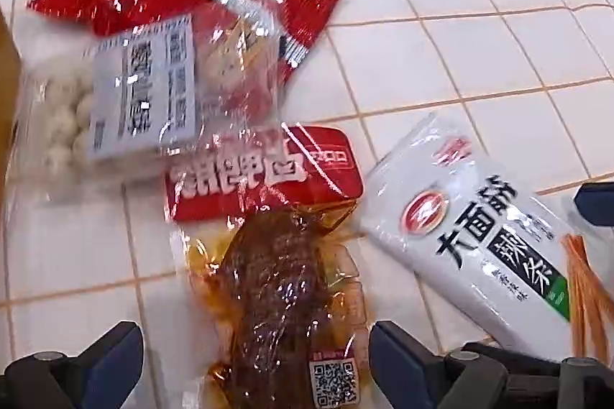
[request] Identify the smaller object in real life: the red label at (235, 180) or the white packet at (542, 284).
[reply] The red label.
[request] Considering only the image's vertical axis, to reach the white packet, which way does the red label need to move?
[reply] Down.
[request] Horizontally in the image, is the red label on the left or the right of the white packet?
[reply] Left.
